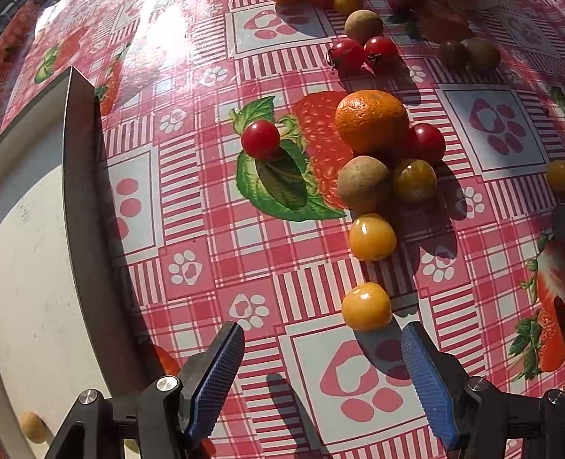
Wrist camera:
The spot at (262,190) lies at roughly 14.9cm from the camera.
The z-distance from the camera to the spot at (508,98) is 14.7cm.
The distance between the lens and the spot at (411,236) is 13.5cm.
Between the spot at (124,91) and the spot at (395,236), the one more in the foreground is the spot at (395,236).
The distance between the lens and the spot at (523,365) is 11.0cm.
